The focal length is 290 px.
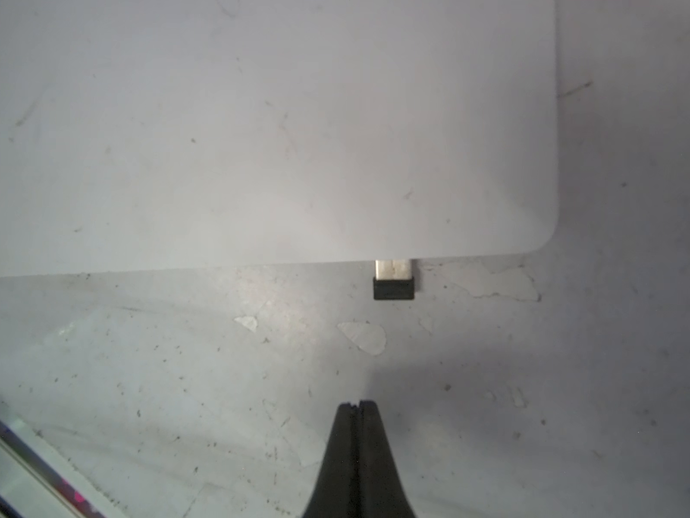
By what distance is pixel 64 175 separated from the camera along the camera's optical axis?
0.12 meters

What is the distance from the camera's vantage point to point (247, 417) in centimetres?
11.8

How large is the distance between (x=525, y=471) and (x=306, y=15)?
0.541 ft

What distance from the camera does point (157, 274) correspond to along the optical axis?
0.12 meters

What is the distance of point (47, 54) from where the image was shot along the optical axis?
0.368ft

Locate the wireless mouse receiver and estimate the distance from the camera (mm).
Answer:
(394,280), 104 mm

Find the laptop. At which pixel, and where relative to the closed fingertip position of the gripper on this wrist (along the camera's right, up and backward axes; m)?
(258, 135), offset (-0.033, 0.088, -0.003)

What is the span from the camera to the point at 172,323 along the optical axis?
0.386 ft

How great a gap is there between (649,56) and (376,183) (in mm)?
92

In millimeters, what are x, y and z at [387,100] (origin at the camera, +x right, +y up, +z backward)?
(14, 48, -93)

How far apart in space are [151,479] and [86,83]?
150mm

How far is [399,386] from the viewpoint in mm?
109

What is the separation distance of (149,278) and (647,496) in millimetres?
196

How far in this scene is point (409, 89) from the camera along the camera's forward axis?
0.09 m

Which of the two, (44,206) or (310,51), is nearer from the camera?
(310,51)

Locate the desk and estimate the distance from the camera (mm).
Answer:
[170,381], 121 mm

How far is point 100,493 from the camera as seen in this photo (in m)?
0.13

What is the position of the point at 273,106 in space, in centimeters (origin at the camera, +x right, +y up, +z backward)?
(-2.4, 4.8, -9.7)
